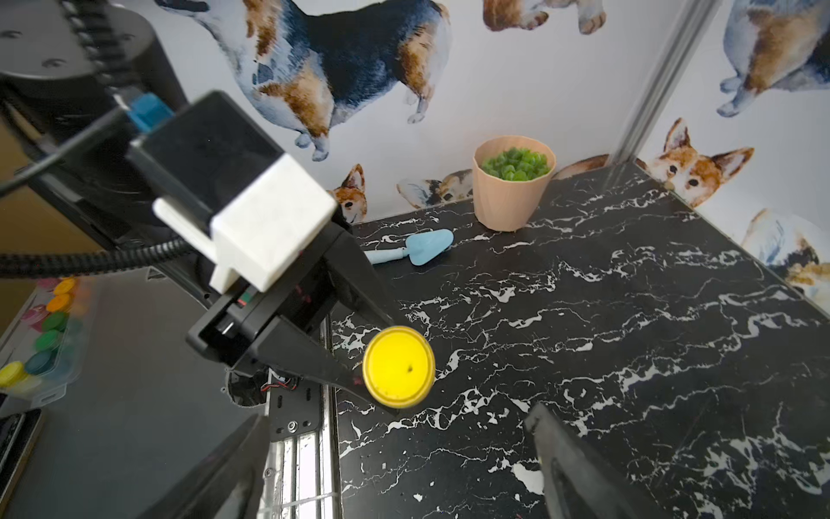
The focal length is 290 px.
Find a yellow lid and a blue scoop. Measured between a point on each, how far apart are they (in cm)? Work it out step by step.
Yellow lid: pixel (399, 359), depth ≈ 13.1 cm
Blue scoop: pixel (428, 244), depth ≈ 53.9 cm
Difference in the image plane ≈ 8.7 cm
Depth difference = 53.9 − 13.1 = 40.8 cm
Straight-line distance = √(difference in the image plane² + depth difference²) = √(8.7² + 40.8²) = 41.7 cm
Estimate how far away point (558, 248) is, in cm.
52.0
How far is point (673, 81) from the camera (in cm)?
54.9
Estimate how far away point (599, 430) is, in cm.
34.9
